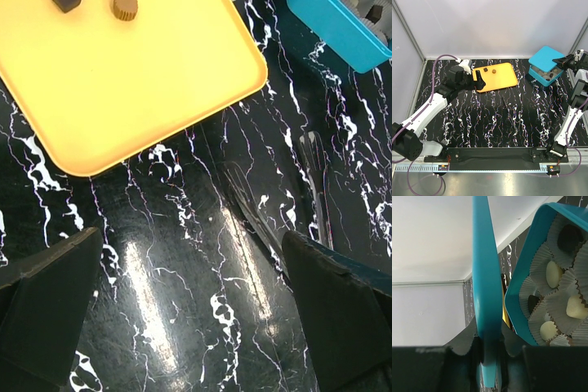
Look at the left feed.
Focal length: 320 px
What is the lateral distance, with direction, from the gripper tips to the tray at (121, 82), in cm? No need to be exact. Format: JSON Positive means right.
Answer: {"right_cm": -9}
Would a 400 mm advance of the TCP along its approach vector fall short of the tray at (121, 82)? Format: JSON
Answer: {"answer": false}
